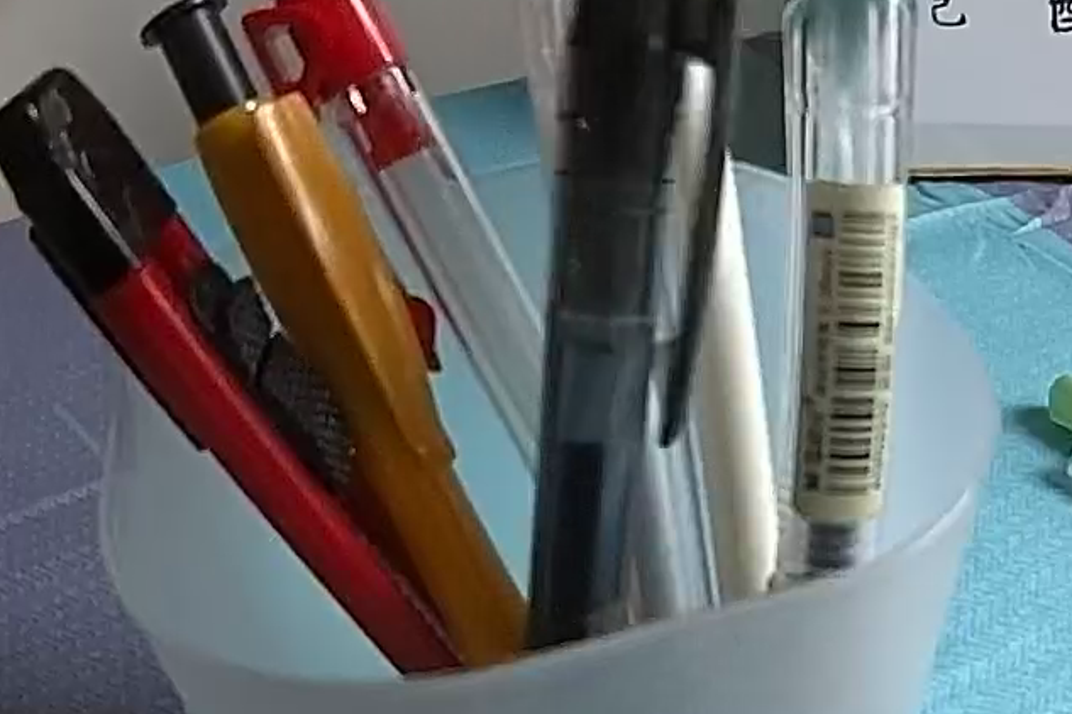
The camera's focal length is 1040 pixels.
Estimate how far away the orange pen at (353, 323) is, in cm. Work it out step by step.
Physical span ~ 1.1 cm
Edges: (298, 350), (405, 299)
Span in pixels = sqrt((405 - 298)**2 + (350 - 299)**2) = 119 px
Distance = focal length * physical span / span in pixels = 1040 * 1.1 / 119 = 9.6 cm
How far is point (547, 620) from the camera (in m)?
0.098
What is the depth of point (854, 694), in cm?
8.0
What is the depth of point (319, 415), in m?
0.095
